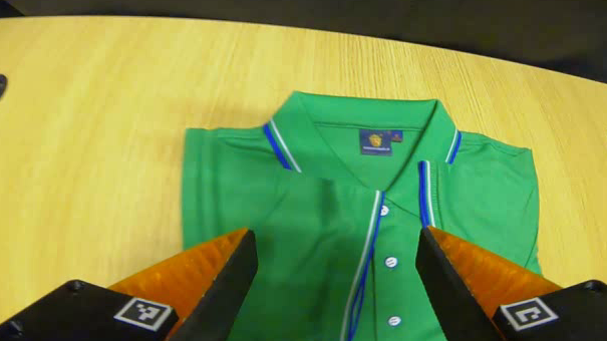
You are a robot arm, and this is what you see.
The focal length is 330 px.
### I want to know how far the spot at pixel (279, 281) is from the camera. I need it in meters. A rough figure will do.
0.21 meters

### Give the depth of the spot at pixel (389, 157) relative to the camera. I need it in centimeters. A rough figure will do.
26 centimeters

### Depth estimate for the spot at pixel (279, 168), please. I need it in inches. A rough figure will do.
10 inches

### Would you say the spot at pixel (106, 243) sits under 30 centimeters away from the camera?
Yes

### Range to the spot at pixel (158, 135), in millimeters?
240 millimeters

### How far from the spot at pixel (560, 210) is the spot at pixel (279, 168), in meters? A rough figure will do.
0.27 meters

